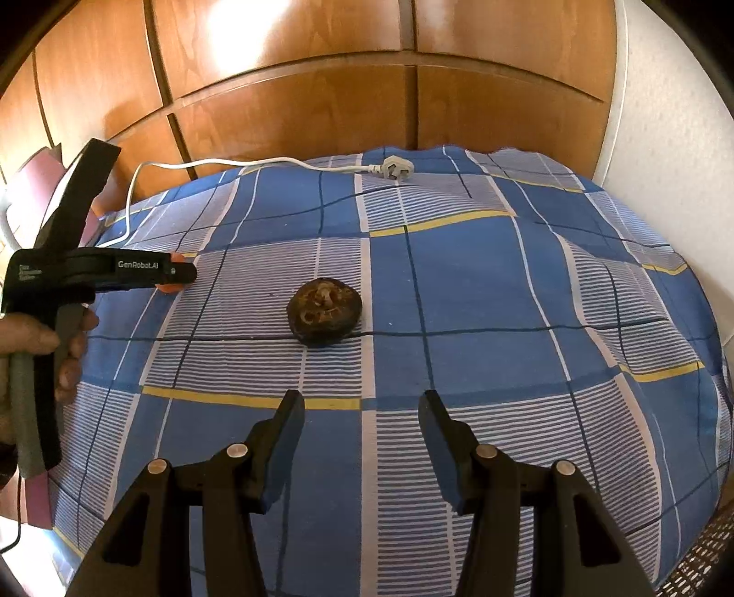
Operator: Grasp planning: width of the dark brown round fruit? Reply in plain English.
Robot: For the dark brown round fruit, the width is 4.7 cm.
Operator: Of the blue checked cloth and the dark brown round fruit, which lies nearer to the camera? Reply in plain English.
Robot: Of the blue checked cloth and the dark brown round fruit, the camera is closer to the dark brown round fruit.
